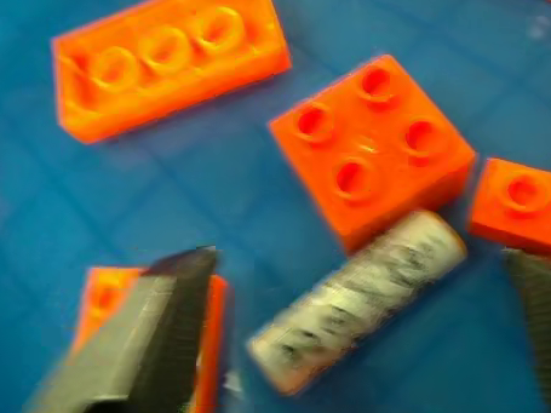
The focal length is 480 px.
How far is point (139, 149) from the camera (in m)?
0.14
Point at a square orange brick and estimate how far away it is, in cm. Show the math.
Pixel: (372, 148)
Opposite edges: (310, 191), (439, 112)
Size in pixels = √((439 − 310)² + (191 − 112)²) = 151 px
True size ≈ 3.3 cm
Distance = focal length × true size / size in pixels = 480 × 3.3 / 151 = 10.5 cm
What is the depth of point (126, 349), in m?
0.06
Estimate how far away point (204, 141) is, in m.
0.13
